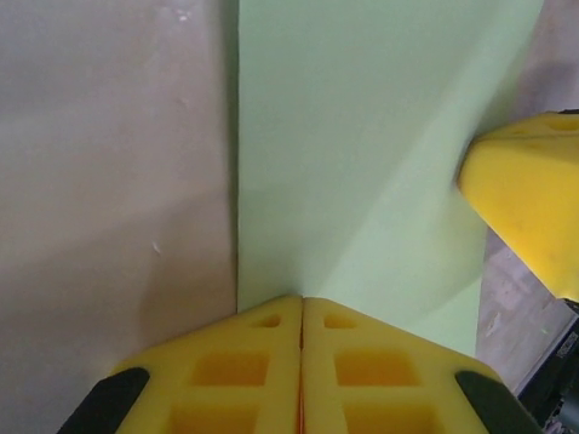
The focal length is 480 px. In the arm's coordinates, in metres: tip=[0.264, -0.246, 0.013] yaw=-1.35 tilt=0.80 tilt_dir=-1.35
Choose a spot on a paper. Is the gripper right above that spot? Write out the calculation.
Paper: at (390, 70)
Where the gripper would land: (297, 317)
Gap right in the picture: about 0.024 m
Gap up in the picture: about 0.046 m
Picture right, in the arm's axes = (cos(yaw), sin(yaw)) = (cos(-1.35), sin(-1.35)) = (0.219, -0.976)
Picture up, in the arm's axes = (-sin(yaw), cos(yaw)) = (0.976, 0.219)
Move = gap right * picture right + gap up * picture up = 0.024 * (0.219, -0.976) + 0.046 * (0.976, 0.219) = (0.050, -0.013) m
Target = tip + move = (0.264, -0.246) + (0.050, -0.013) = (0.314, -0.259) m
Length of the move = sqrt(0.050^2 + (-0.013)^2) = 0.052 m
Lined up (within 0.02 m)? 0.052 >= 0.02, so no
